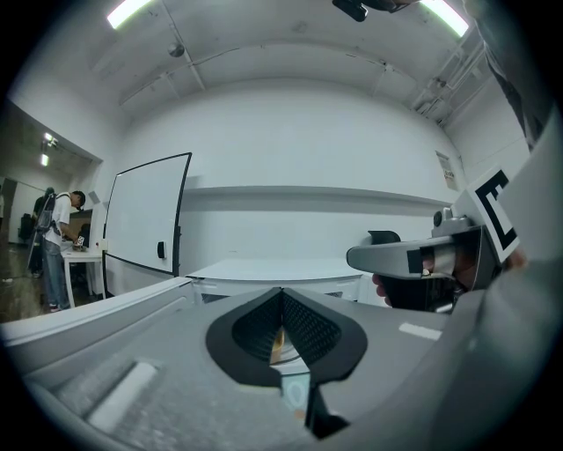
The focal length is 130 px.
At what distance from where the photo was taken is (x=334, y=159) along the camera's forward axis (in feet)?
3.313

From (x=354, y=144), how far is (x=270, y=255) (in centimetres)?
126.9

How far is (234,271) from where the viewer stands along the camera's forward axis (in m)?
0.271

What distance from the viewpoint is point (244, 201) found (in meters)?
1.100

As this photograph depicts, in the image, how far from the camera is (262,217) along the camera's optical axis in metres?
1.078

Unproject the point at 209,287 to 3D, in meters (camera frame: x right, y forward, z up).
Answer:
(-0.139, 0.223, -0.123)

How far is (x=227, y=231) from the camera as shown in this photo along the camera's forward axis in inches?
42.07

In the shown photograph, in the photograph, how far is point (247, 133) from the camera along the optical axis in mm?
1067

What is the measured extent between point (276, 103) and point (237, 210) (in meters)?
1.220

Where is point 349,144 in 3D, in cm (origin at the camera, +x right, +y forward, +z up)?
(62.7, 104.0, 74.2)

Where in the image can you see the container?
[278, 343]

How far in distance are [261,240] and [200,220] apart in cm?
59.5

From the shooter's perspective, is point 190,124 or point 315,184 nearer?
point 315,184

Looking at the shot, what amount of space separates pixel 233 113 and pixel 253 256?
1.469 m

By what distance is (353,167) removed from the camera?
3.275 feet

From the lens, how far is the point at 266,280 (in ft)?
0.763
